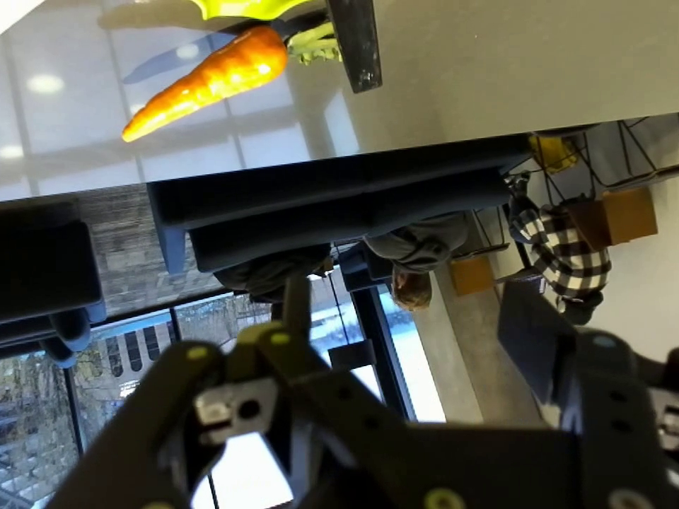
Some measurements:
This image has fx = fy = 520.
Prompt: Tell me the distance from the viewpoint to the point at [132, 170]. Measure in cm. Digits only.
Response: 56.2

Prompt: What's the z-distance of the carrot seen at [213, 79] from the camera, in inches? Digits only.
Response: 14.8

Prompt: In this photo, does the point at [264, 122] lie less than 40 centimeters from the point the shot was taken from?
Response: No.

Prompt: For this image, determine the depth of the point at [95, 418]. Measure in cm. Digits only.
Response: 580.0

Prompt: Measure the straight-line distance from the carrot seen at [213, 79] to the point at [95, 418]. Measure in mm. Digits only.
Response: 6378

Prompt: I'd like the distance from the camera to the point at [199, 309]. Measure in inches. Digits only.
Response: 256.2

